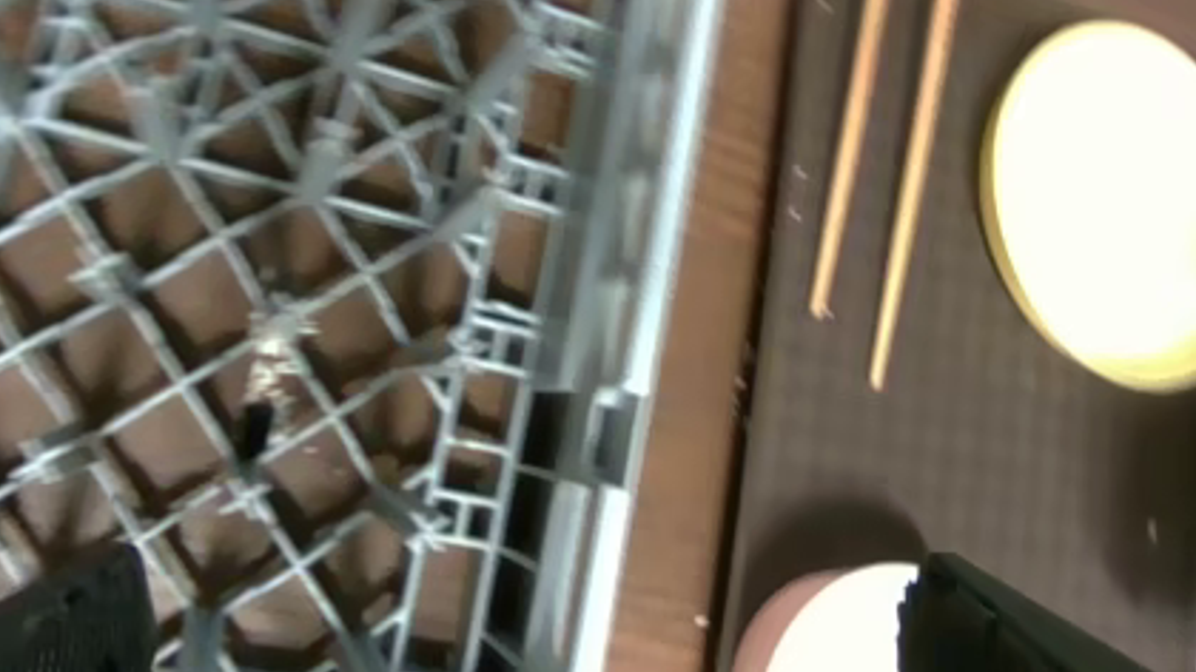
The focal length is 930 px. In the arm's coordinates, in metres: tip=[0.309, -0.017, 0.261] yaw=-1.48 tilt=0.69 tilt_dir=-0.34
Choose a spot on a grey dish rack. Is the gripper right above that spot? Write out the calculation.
Grey dish rack: pixel (160, 64)
Where the gripper would land: (296, 466)
Error right in the picture: about -0.056 m
Error up in the picture: about 0.146 m
Picture right, in the arm's axes = (cos(yaw), sin(yaw)) = (cos(-1.48), sin(-1.48)) = (0.091, -0.996)
Picture up, in the arm's axes = (-sin(yaw), cos(yaw)) = (0.996, 0.091)
Move = error right * picture right + error up * picture up = -0.056 * (0.091, -0.996) + 0.146 * (0.996, 0.091) = (0.140, 0.069) m
Goal = tip + move = (0.309, -0.017) + (0.140, 0.069) = (0.449, 0.052) m
Length of the move = sqrt(0.140^2 + 0.069^2) = 0.156 m
Lined up (within 0.02 m)? 0.156 >= 0.02, so no
